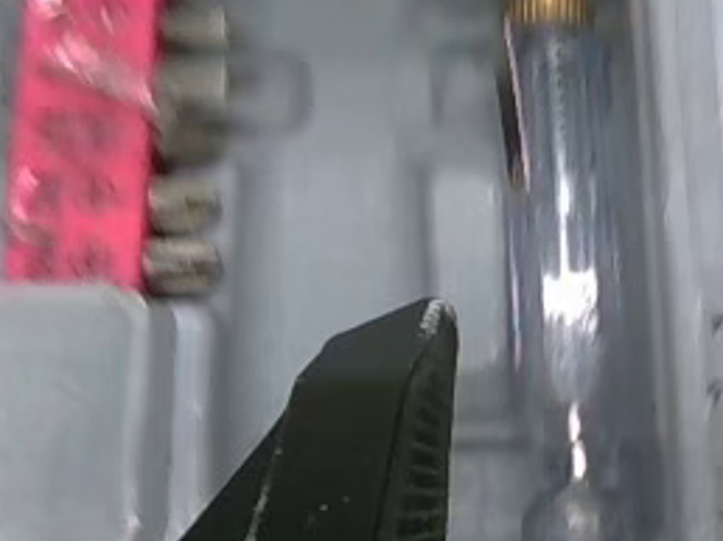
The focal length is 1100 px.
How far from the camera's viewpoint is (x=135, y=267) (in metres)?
0.13

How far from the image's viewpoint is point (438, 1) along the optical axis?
0.465ft

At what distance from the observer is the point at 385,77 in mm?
142

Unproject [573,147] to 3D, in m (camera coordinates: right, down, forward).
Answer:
(0.026, -0.015, 0.133)

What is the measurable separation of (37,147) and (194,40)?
23mm

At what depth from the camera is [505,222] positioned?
0.13m

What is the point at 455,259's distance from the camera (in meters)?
0.13

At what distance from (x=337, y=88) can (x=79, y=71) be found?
3.1cm

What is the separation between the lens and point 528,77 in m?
0.14

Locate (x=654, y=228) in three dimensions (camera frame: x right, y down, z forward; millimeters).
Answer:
(34, -5, 124)

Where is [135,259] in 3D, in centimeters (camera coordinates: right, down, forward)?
(-2.5, -0.1, 13.3)

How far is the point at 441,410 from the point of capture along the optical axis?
0.09m

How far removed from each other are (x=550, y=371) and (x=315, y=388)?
0.184 feet

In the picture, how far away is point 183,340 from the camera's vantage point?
0.13m

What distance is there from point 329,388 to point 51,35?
0.08 meters

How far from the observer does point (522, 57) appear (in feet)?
0.45

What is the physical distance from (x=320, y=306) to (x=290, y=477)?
67 millimetres
